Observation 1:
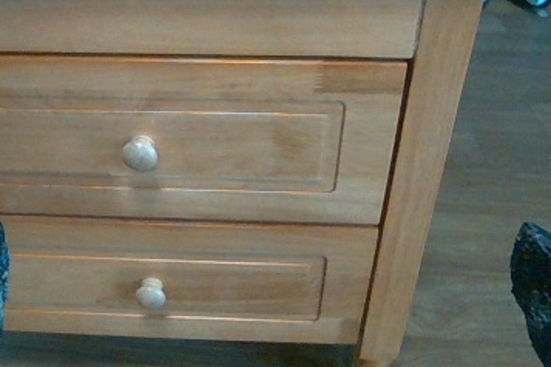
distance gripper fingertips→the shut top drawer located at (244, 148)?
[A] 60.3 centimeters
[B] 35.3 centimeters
[B] 35.3 centimeters
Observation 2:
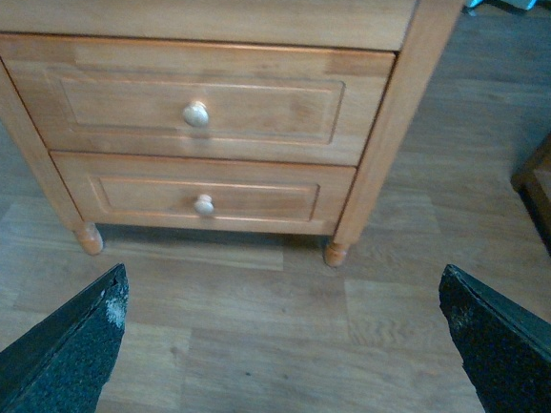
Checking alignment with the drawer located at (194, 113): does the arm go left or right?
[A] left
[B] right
[A] left
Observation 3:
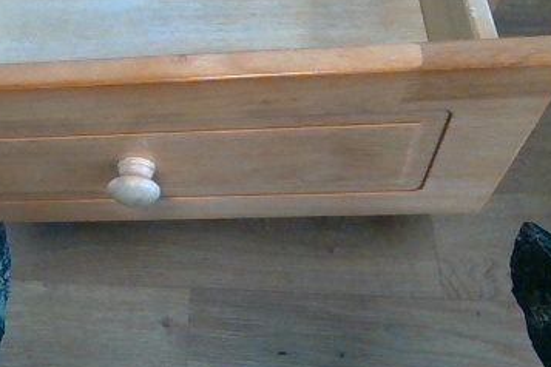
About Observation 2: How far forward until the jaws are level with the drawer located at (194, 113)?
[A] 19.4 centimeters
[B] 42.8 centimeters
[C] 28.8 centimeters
[C] 28.8 centimeters
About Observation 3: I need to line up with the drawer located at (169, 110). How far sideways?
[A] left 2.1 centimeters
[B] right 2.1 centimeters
[A] left 2.1 centimeters
